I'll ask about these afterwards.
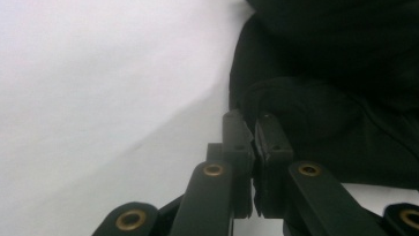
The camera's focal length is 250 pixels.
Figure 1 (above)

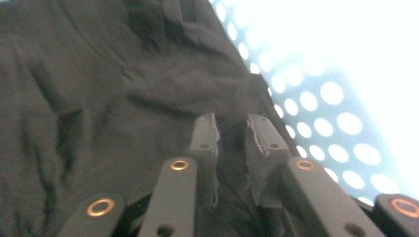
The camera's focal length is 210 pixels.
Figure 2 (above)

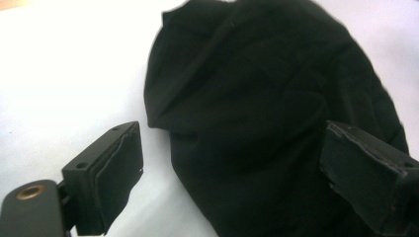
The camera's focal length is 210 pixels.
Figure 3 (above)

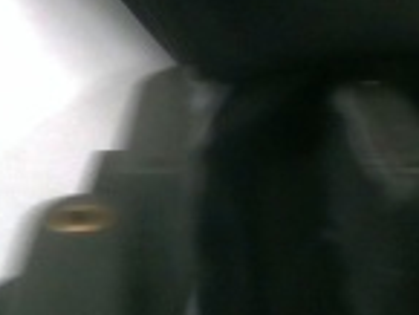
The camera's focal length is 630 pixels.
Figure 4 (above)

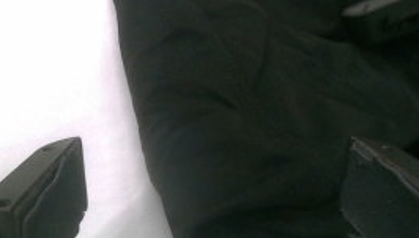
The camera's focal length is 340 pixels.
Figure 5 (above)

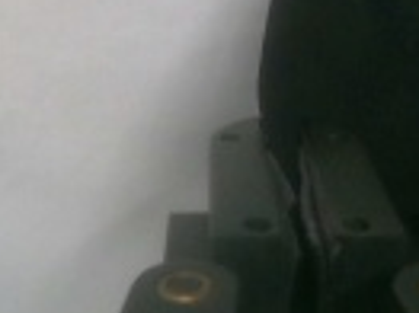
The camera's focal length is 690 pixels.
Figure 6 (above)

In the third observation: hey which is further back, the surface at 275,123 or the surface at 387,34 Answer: The surface at 387,34 lies farther out.
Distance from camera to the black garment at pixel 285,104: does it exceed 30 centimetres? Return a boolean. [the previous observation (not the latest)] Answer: false
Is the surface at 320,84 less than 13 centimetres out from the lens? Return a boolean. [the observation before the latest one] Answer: false
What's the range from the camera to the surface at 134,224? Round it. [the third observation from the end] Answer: The depth is 7 centimetres.
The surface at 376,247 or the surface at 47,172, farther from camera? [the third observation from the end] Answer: That would be the surface at 47,172.
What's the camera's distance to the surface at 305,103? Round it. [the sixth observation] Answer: Its depth is about 15 centimetres.
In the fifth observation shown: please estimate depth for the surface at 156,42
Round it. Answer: Its depth is about 18 centimetres.
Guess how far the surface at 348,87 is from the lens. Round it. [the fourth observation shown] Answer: Close to 9 centimetres.
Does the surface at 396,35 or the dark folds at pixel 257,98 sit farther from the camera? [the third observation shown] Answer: The surface at 396,35 sits farther back.
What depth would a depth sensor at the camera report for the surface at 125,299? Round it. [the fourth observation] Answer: Depth: 6 centimetres.
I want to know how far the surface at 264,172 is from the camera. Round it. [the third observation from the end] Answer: Estimated at 10 centimetres.
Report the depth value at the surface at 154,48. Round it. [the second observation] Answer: I'd say 14 centimetres.
